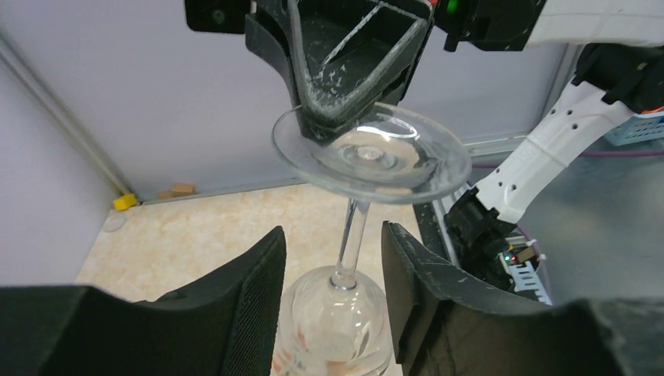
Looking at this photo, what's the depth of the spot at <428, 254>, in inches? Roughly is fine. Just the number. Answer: 4
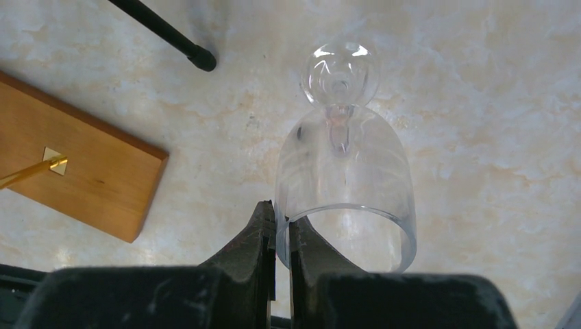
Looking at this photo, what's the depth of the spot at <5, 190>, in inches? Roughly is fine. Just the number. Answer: 14
